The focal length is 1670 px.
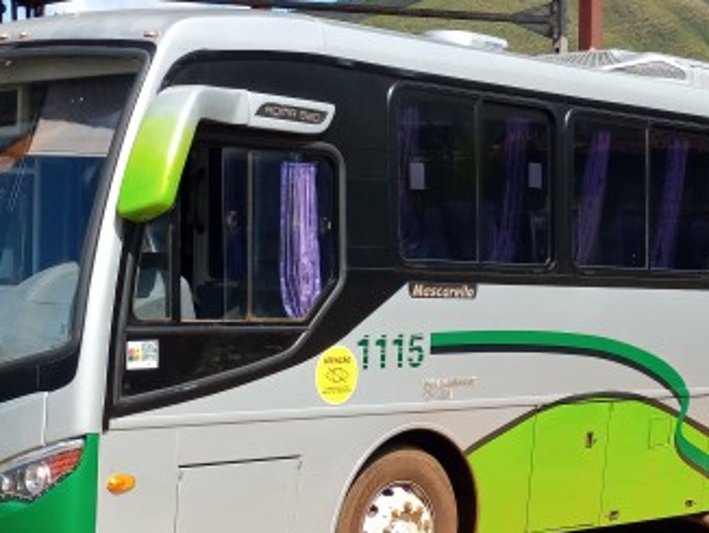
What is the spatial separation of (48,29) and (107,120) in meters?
0.72

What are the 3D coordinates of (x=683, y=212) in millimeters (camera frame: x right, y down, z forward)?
(2194, -364, 11025)

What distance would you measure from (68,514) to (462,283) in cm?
286

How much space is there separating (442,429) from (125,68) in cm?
268

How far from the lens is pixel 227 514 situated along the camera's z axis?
8.08 metres

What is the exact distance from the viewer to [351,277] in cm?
875

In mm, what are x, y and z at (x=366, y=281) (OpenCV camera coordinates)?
(64, 81, 8830)

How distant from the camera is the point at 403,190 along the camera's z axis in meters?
9.12

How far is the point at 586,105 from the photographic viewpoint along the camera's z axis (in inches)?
407

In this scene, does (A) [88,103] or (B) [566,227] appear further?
(B) [566,227]

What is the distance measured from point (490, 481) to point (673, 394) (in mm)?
1926

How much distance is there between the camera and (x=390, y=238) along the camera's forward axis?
8.98 meters

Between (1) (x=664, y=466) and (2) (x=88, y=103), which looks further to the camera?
(1) (x=664, y=466)

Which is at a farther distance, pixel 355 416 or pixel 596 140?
pixel 596 140

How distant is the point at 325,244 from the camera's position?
8663 millimetres

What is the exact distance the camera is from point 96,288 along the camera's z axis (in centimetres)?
762

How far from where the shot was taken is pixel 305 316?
28.0 ft

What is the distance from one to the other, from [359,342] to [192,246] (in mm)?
1189

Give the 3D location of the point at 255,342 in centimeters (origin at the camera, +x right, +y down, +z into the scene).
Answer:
(-49, 38, 829)

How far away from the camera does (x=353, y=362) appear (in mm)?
8737

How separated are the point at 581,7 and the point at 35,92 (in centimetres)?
1182
